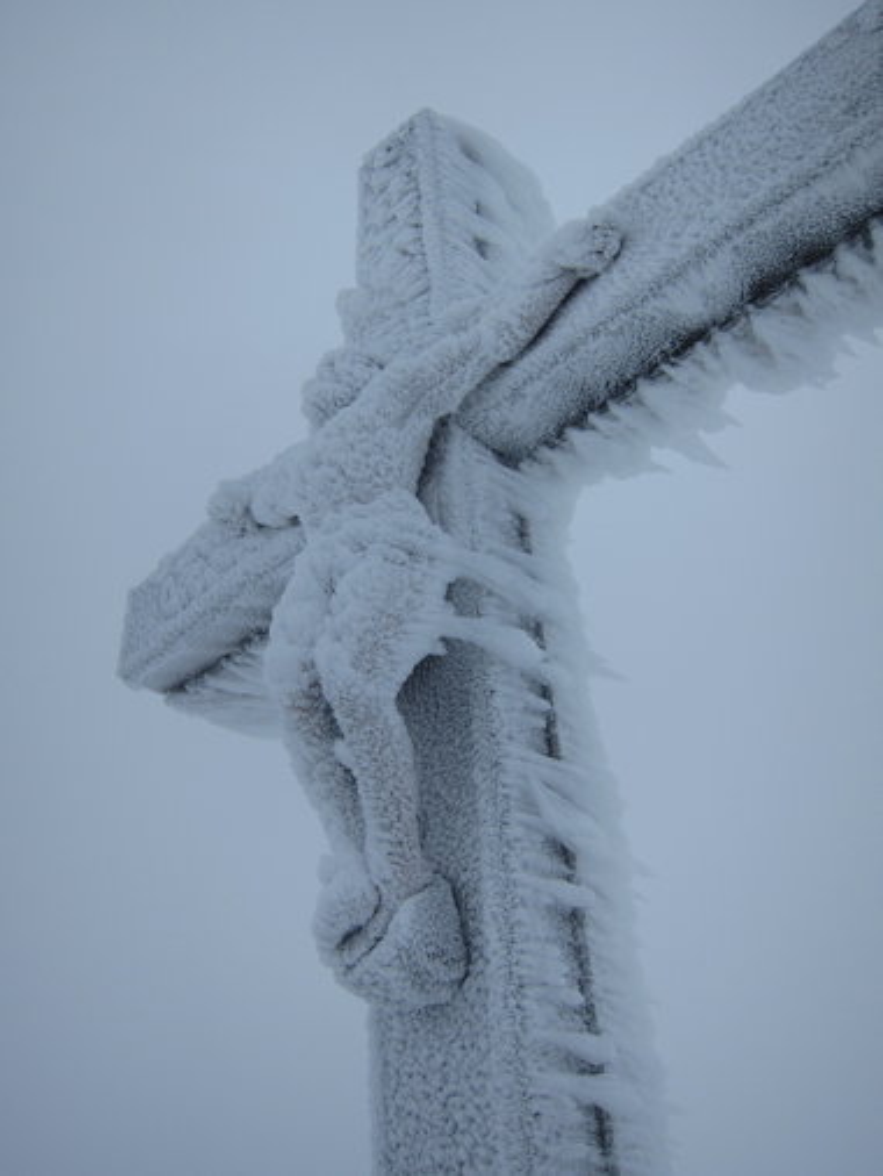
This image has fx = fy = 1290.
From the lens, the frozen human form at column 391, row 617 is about 1.31 metres away.
